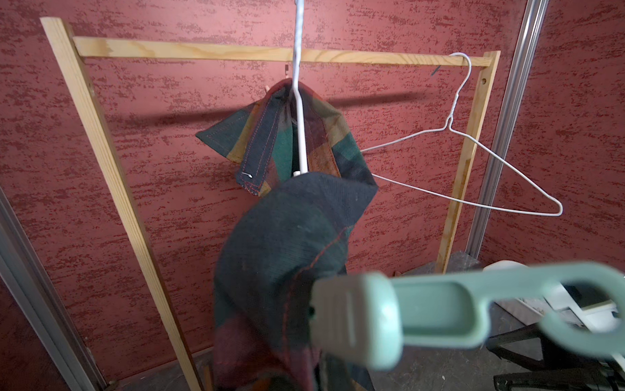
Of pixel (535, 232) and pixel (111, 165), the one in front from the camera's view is pixel (111, 165).
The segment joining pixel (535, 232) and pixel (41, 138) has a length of 119.9 centimetres.
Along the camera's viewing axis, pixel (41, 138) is 34.2 centimetres out.
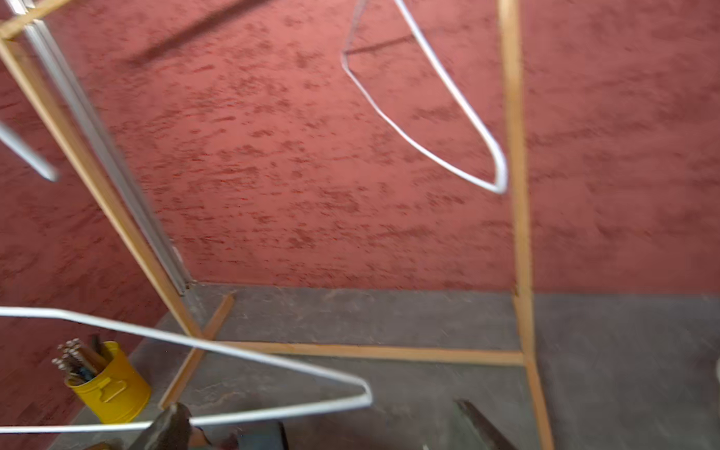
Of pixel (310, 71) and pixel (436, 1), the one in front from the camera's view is pixel (436, 1).
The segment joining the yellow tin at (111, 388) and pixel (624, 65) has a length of 85.8 centimetres.
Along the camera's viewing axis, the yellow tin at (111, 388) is 55.3 centimetres out.
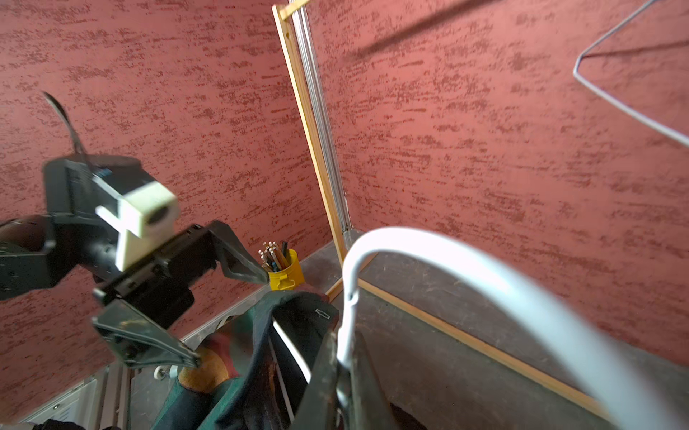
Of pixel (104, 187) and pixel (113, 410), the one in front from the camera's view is pixel (104, 187).
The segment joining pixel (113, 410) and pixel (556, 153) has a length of 94.4 centimetres.
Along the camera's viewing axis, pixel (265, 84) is 69.4 centimetres out.
